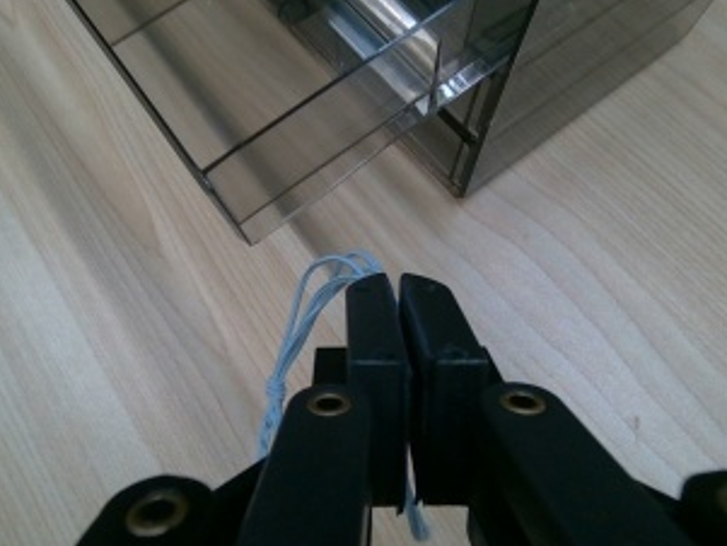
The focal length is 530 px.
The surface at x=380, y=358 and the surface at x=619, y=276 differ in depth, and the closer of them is the surface at x=380, y=358.
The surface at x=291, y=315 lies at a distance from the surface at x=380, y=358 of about 4.7 in.
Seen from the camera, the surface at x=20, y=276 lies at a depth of 7.8 in.
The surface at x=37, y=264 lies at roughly 7.9 in from the camera.
